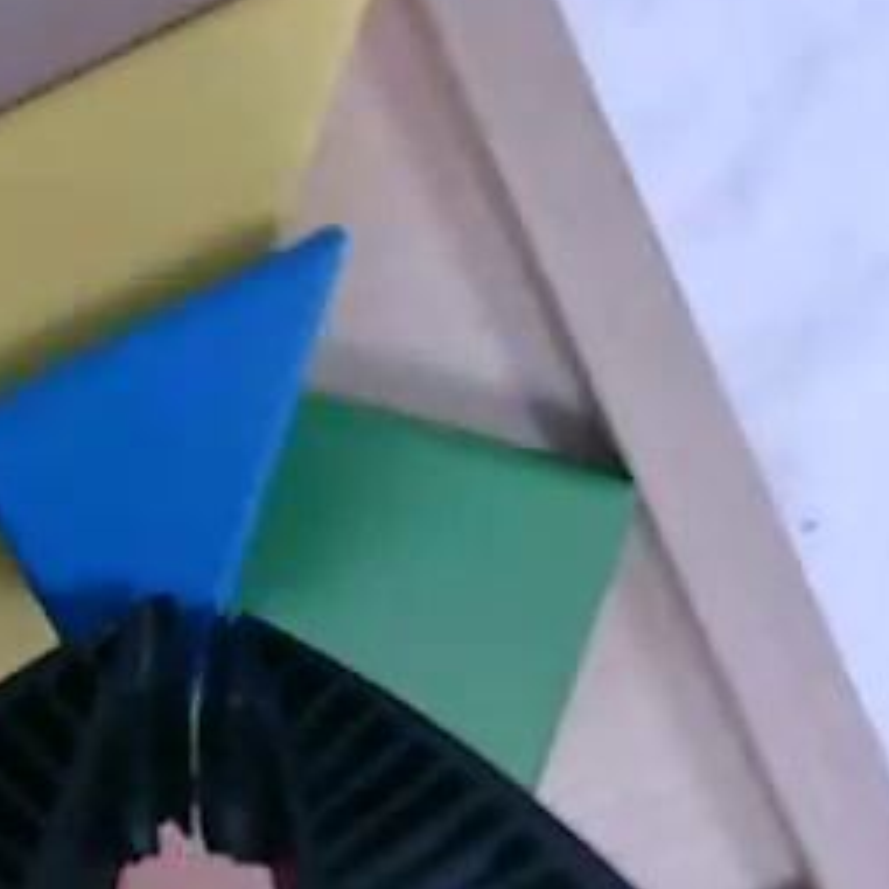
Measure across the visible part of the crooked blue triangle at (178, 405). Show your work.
Physical size ~ 2.0 cm
Edge pixels: (138, 321), (247, 548)
Size in the image = sqrt((247 - 138)**2 + (548 - 321)**2) = 252 px
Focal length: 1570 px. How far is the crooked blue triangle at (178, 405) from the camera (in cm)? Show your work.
Distance from the camera = focal length * physical size / size in the image = 1570 * 2.0 / 252 = 12.5 cm
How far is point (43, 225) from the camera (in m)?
0.126
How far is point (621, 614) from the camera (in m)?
0.145
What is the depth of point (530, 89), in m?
0.128
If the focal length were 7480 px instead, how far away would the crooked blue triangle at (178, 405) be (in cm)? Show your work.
Distance from the camera = focal length * physical size / size in the image = 7480 * 2.0 / 252 = 59.4 cm
